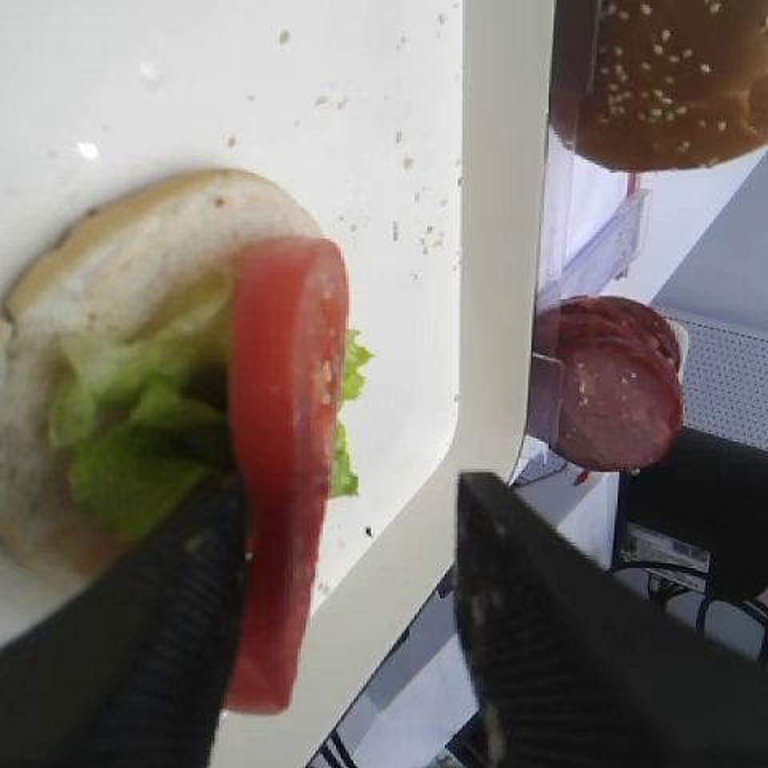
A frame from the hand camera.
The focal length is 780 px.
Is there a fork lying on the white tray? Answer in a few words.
No, there's no fork.
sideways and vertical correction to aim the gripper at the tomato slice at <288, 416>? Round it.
1 cm to the left, 2 cm up
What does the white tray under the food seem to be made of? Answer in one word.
Plastic
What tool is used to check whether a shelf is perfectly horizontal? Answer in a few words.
A spirit level
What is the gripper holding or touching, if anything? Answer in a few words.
A slice of tomato
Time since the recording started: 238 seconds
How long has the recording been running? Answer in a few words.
238 seconds
